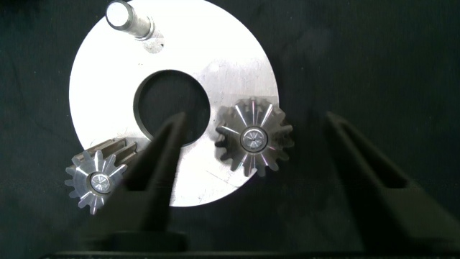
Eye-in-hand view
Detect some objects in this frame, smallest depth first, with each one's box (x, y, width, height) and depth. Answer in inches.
- silver metal gear: [216, 98, 78, 78], 4.8 in
- silver metal gear: [65, 139, 72, 75], 5.3 in
- round metal plate: [69, 0, 209, 206], 5.6 in

